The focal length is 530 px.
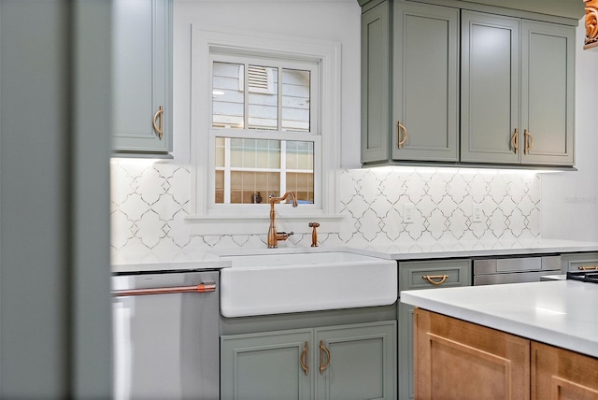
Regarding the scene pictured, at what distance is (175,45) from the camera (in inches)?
116

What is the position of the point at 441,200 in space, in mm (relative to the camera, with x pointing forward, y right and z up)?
(3607, 964, -3)

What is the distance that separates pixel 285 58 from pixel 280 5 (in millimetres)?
310

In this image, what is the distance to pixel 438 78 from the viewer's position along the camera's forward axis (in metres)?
3.26

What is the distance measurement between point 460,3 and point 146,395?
282 centimetres

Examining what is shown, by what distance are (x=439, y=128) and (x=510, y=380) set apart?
2213 mm

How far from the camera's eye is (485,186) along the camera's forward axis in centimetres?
375

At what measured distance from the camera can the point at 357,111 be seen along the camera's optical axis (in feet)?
11.2

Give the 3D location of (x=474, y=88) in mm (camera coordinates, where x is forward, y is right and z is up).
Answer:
(3354, 1102, 702)

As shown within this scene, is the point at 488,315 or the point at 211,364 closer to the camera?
the point at 488,315

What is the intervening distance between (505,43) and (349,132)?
117cm

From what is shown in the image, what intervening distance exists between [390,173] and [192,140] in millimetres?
1294

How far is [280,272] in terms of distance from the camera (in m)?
2.41

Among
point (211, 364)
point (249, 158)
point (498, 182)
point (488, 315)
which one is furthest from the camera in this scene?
point (498, 182)

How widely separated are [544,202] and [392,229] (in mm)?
1336

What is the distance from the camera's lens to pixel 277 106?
326cm

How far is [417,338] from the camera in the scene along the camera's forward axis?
156 cm

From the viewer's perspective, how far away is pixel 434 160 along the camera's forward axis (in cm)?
323

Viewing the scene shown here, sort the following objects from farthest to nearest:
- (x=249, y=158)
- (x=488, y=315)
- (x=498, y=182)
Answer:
(x=498, y=182) > (x=249, y=158) > (x=488, y=315)

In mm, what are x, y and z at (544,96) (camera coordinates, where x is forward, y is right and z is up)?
(3570, 1642, 691)

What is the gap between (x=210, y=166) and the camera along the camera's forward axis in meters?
3.05

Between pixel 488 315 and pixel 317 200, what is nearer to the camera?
pixel 488 315

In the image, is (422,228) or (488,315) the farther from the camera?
(422,228)
